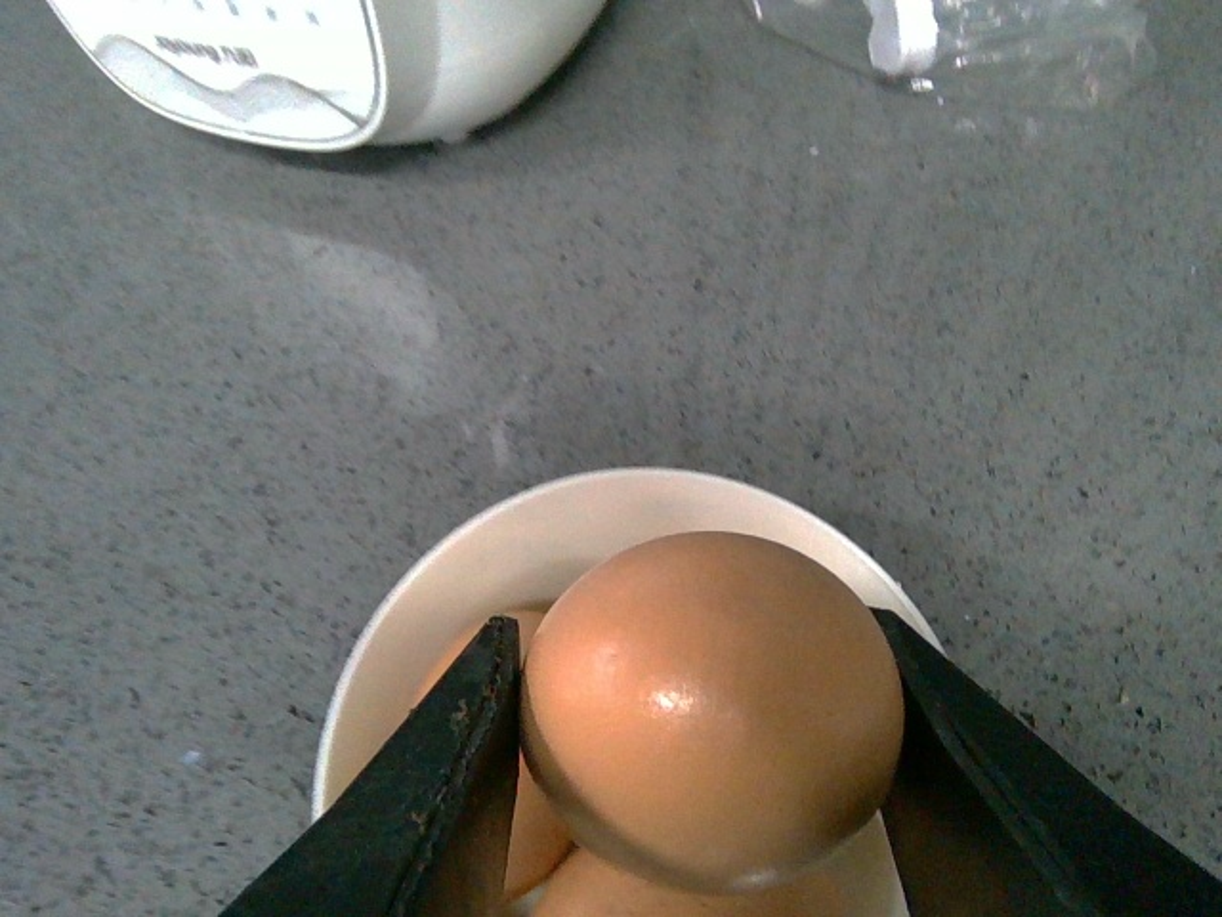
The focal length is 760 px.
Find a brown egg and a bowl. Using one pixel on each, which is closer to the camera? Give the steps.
Brown egg: pixel (715, 702), depth ≈ 7.6 cm
Bowl: pixel (510, 558), depth ≈ 16.4 cm
Compare the depths: 7.6 < 16.4
Closer to the camera: brown egg
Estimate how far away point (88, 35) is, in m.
0.285
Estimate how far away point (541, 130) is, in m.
0.323
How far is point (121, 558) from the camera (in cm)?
21.8
